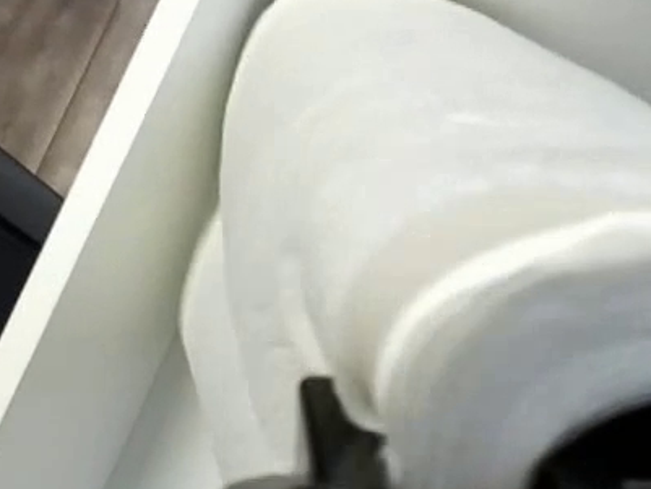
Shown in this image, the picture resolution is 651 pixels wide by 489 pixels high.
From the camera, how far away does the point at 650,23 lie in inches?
12.88

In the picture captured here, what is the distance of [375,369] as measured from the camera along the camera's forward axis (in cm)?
15.3

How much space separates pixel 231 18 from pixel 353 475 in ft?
0.894

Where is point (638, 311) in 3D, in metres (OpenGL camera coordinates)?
(0.037, -0.008, -0.146)

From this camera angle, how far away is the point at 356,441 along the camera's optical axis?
14.6cm

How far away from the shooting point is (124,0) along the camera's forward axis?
54.50 inches

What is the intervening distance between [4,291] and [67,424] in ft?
2.451

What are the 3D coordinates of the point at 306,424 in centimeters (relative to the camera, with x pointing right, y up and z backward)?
(-0.3, -2.3, -15.4)

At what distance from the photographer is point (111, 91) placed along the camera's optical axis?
1348 millimetres

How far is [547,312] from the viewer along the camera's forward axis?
0.144m

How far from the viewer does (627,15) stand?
0.326m

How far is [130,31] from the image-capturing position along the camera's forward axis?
4.482 feet

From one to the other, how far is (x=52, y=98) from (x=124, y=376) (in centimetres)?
102.2

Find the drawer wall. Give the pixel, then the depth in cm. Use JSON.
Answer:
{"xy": [116, 280], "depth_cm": 37.3}

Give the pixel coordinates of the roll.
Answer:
(505, 127)
